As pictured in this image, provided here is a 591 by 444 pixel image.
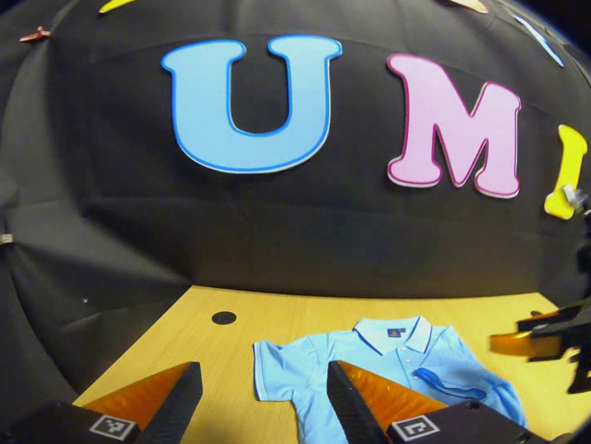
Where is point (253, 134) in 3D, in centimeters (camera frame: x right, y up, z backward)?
(-6.9, 17.4, -43.0)

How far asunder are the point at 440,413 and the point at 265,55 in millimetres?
540

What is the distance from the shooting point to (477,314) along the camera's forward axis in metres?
0.49

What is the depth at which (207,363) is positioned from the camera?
364 millimetres

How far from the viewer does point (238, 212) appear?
49.8cm

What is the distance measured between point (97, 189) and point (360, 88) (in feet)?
1.88

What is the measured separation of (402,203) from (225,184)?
33.5 centimetres

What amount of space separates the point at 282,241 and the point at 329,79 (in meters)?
0.37

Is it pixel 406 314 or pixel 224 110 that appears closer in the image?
pixel 224 110

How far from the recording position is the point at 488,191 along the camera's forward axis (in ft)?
1.48

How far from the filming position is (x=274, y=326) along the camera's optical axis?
49.1 cm

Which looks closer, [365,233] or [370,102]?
[370,102]

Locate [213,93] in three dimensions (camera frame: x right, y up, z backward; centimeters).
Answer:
(-13.6, 26.3, -40.3)

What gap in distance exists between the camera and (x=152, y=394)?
8.7 cm

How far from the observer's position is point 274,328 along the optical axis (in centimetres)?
48.3

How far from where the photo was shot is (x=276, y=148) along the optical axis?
1.443ft

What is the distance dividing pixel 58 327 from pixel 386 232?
2.638 feet

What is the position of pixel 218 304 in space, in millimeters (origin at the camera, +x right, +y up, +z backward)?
(-174, -212, -550)

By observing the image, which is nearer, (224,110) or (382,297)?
(224,110)

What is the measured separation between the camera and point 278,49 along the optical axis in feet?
1.25

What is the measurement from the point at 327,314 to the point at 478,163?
0.49 m
